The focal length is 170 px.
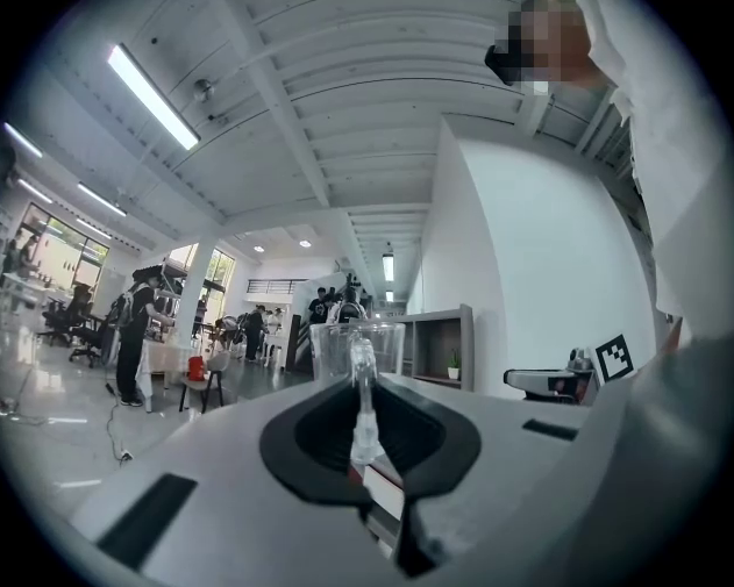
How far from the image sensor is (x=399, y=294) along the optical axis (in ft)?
14.672

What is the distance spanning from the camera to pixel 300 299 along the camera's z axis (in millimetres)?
4182

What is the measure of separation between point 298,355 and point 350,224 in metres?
3.192

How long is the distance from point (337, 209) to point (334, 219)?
0.623ft

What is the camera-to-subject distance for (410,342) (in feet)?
3.413

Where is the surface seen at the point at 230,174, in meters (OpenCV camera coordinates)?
(-1.724, -1.509, 1.627)

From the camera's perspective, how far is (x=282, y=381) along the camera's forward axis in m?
2.793

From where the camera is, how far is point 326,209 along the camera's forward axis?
2035mm

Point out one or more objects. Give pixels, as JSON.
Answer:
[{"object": "clear plastic cup", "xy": [355, 350]}]

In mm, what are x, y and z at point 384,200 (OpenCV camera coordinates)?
(211, -1114, 1948)

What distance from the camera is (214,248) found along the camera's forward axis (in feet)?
8.219

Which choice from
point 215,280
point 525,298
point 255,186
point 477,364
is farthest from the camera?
point 215,280

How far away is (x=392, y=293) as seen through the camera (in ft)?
14.581

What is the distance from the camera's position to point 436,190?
1.616m

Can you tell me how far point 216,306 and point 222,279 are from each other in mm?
820

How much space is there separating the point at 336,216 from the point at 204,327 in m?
4.978

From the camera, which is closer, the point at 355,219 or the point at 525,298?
the point at 525,298

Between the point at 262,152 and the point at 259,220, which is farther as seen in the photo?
the point at 259,220
